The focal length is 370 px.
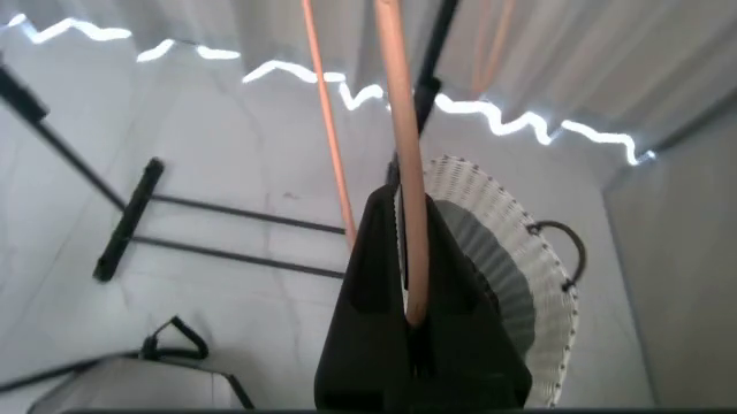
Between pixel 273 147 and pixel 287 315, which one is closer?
pixel 287 315

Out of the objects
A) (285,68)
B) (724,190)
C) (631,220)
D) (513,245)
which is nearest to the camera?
(513,245)

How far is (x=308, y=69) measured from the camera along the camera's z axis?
1.444 metres

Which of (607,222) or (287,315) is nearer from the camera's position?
(287,315)

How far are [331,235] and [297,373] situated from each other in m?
0.412

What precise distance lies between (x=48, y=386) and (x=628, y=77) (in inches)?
75.94

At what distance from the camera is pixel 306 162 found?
51.14 inches

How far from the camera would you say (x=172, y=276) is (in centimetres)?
107.2

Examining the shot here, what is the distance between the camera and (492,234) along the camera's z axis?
0.910 m

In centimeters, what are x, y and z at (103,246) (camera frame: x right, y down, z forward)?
(-77.4, 11.8, 108.4)

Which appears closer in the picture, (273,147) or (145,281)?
(145,281)

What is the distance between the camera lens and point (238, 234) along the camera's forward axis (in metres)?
1.154

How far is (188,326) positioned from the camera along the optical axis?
1.018 metres

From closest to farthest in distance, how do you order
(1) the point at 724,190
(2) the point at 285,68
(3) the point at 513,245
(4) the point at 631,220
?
(3) the point at 513,245
(1) the point at 724,190
(4) the point at 631,220
(2) the point at 285,68

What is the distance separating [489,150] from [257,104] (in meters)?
0.900

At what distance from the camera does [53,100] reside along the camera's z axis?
50.38 inches

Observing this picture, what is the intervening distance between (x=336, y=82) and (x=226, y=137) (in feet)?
1.576

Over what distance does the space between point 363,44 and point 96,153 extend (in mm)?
955

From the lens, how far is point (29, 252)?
1052mm

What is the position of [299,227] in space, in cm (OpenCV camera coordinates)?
(-21.0, 6.4, 118.8)

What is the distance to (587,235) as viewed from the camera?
1.317m

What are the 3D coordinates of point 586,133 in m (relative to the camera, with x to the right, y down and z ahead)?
(0.911, -0.301, 1.525)

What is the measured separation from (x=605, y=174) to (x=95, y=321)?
1797mm
